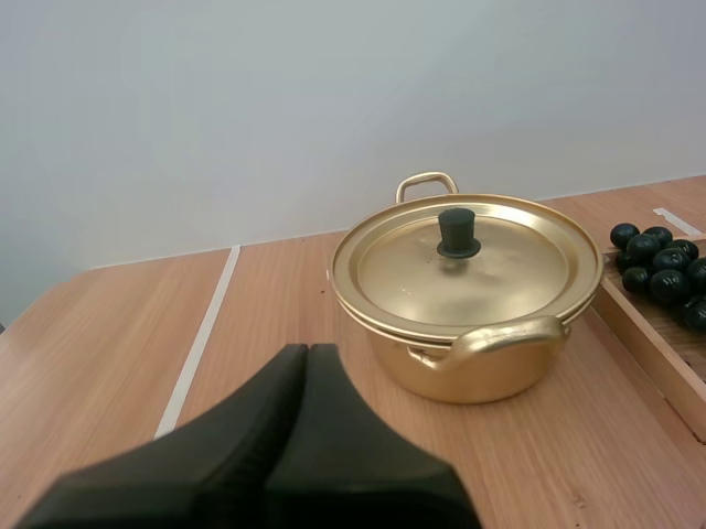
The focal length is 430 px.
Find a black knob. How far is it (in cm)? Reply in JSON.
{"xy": [457, 234], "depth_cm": 26.7}
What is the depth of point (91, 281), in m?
0.490
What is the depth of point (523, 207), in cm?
32.2
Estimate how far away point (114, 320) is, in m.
0.414
